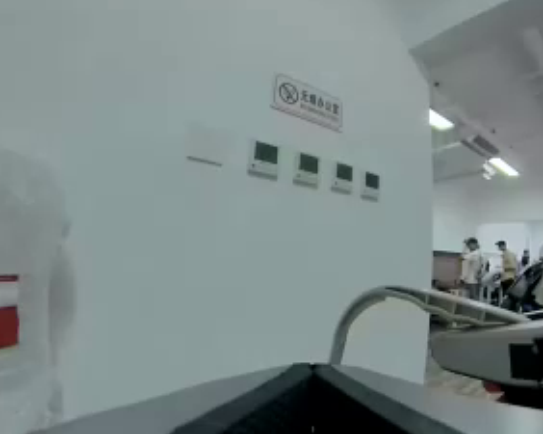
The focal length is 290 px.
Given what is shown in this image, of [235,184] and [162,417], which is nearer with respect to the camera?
[162,417]

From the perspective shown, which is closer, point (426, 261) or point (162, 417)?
point (162, 417)

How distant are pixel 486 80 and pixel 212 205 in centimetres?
378.0

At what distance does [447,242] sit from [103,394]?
5128 mm

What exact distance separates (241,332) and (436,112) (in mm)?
4010

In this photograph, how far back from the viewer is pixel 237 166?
29.32 inches

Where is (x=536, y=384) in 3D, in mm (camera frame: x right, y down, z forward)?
(140, 93, 106)

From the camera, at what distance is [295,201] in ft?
2.67

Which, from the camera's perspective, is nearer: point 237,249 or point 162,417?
point 162,417

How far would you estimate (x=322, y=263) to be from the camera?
834mm

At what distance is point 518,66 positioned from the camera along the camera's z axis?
2366 millimetres

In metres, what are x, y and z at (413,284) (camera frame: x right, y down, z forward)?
(0.539, 0.262, 1.019)

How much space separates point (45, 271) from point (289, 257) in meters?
0.56

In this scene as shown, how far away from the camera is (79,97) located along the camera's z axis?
0.58m

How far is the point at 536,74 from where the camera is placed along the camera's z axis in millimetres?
2327

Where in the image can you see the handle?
(366,299)

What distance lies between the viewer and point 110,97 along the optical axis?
0.62 m

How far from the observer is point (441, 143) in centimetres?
390.4
